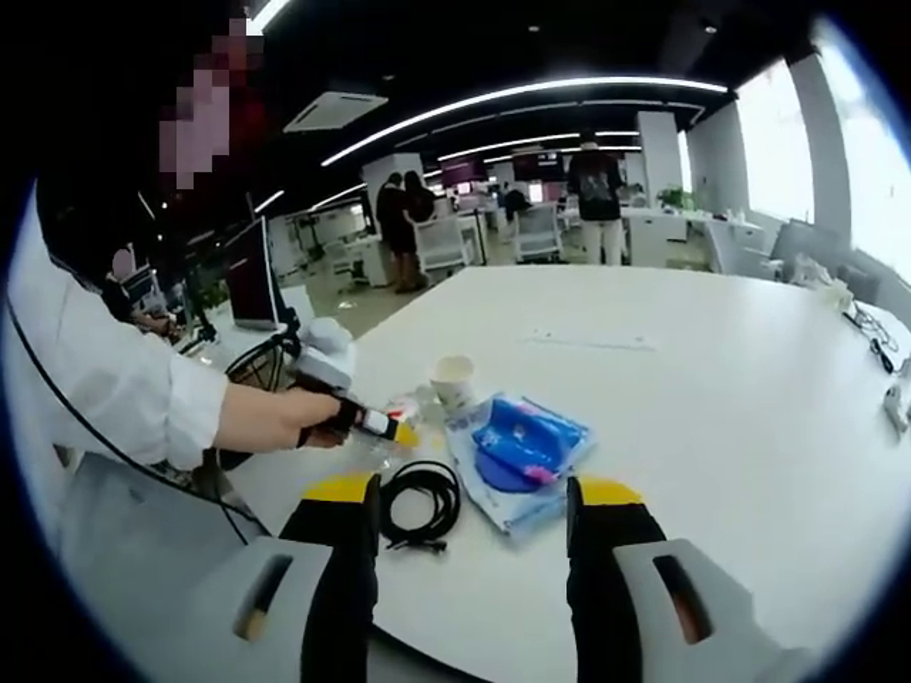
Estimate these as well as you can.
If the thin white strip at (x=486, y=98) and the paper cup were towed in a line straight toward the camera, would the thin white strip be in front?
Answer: no
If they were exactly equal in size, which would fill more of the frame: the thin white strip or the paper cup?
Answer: the paper cup
